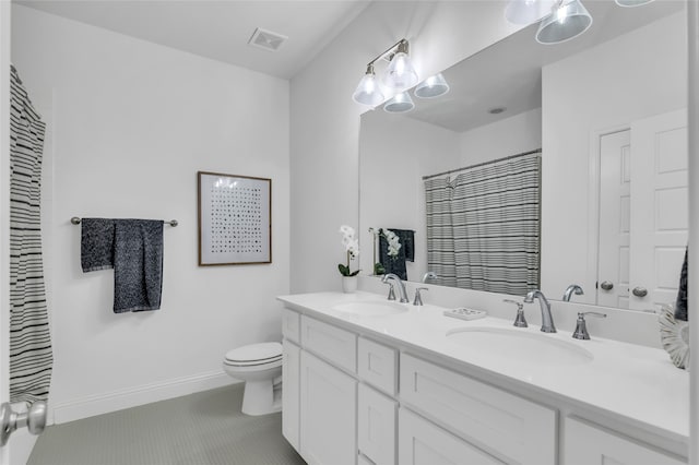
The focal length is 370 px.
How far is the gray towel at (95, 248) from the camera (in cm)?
241.8
